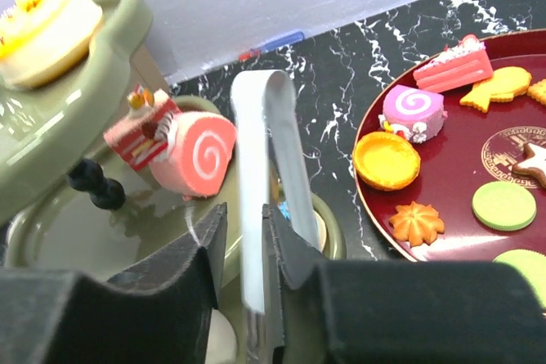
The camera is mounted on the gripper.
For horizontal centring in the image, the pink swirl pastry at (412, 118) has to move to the left.
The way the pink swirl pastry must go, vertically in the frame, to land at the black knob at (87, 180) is down.
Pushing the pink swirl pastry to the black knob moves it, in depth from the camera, closer
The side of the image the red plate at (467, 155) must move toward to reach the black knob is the left.
